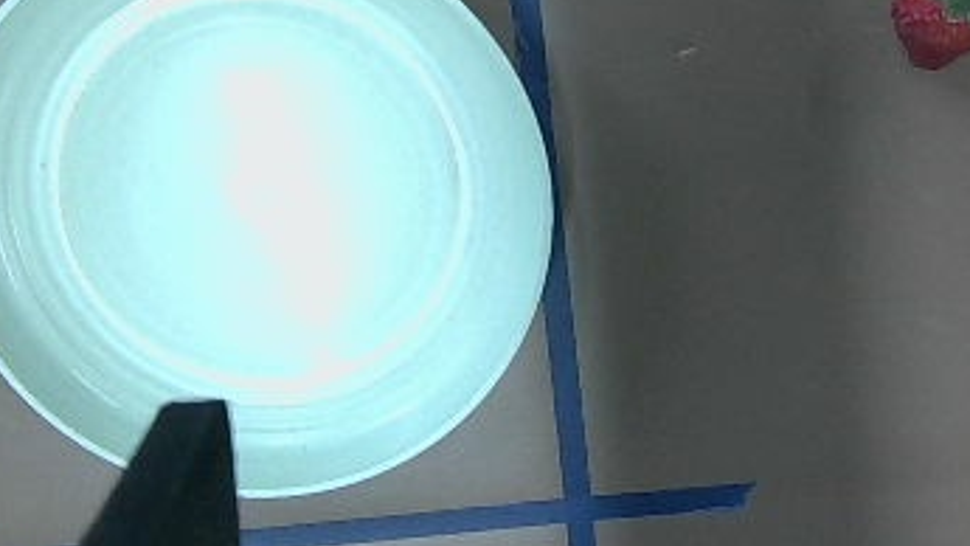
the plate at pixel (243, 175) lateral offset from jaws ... 113 millimeters left
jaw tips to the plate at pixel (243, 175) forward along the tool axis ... 273 millimeters
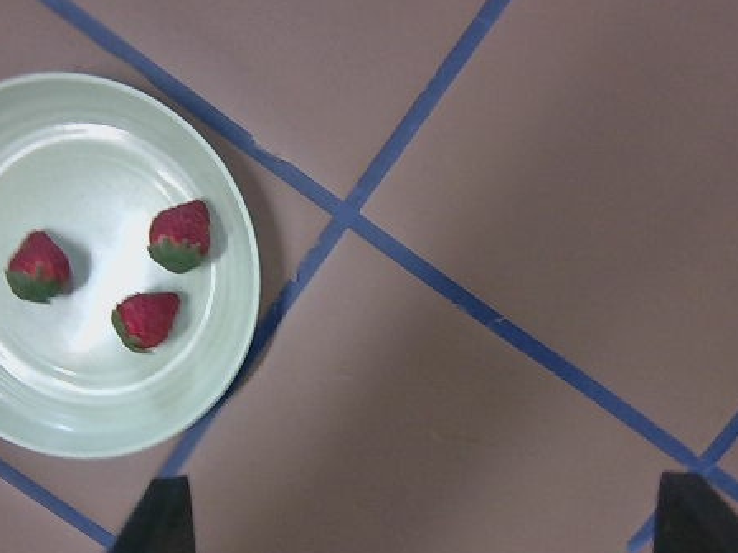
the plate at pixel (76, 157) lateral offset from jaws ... 172 millimeters left
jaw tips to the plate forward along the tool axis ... 268 millimeters
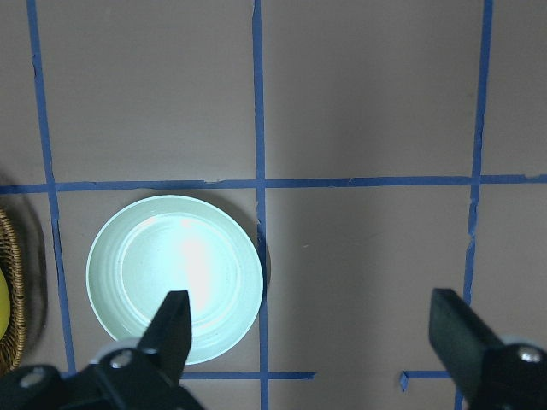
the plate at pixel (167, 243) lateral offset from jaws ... 146 millimeters left
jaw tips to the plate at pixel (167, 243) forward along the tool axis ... 286 millimeters
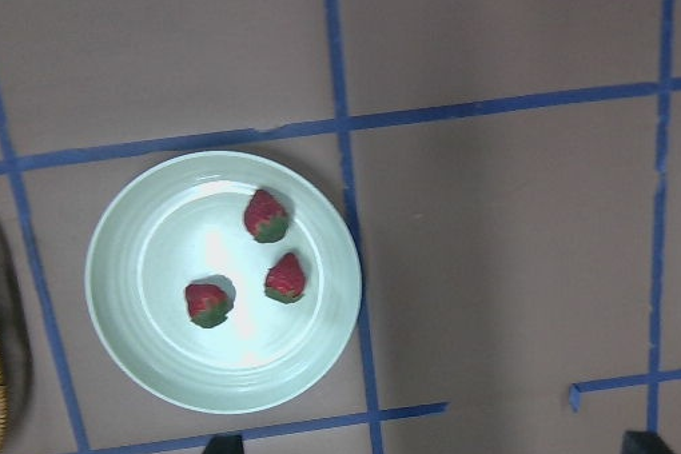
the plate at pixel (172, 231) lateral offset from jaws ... 176 millimeters left
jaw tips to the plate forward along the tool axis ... 308 millimeters
